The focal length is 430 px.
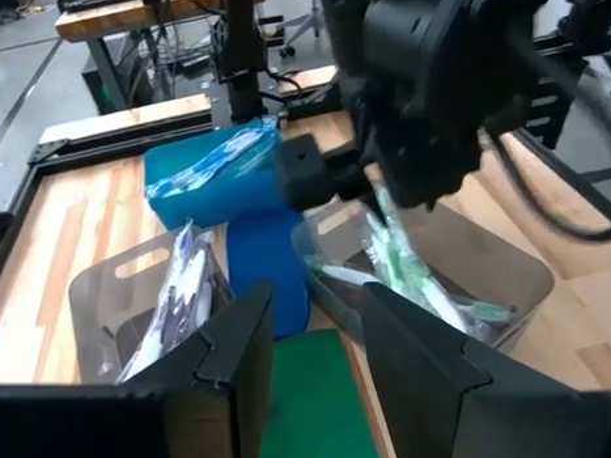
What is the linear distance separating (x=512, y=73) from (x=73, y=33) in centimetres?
169.3

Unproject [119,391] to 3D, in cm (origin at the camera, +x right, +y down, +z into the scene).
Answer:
(-1.5, 1.3, 3.4)

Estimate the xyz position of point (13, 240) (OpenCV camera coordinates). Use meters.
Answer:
(-0.410, 0.016, 0.571)

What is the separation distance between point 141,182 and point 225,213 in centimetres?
18.9

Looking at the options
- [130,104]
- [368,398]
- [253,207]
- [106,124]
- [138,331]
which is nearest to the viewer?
[368,398]

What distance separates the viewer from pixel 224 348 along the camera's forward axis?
0.068 metres

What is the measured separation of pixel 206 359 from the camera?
65 millimetres

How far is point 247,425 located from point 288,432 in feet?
1.042

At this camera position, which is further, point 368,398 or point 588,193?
point 588,193

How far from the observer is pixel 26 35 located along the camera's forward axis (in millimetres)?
4437

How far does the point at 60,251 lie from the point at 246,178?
271 millimetres

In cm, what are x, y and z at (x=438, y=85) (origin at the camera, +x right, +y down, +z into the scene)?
(6.0, -6.5, 19.6)

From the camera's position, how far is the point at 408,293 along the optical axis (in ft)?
1.229

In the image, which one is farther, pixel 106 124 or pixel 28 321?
pixel 106 124

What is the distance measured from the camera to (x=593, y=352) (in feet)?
1.227

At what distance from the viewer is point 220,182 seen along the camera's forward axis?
51.4cm

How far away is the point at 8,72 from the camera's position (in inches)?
145.40

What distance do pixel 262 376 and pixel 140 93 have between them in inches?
86.79

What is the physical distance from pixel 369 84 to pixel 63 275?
44.6 centimetres

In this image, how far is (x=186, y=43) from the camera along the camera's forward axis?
284.5 cm

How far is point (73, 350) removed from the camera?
432mm

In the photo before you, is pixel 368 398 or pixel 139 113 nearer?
pixel 368 398

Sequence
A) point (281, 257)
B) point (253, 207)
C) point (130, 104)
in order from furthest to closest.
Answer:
point (130, 104), point (253, 207), point (281, 257)
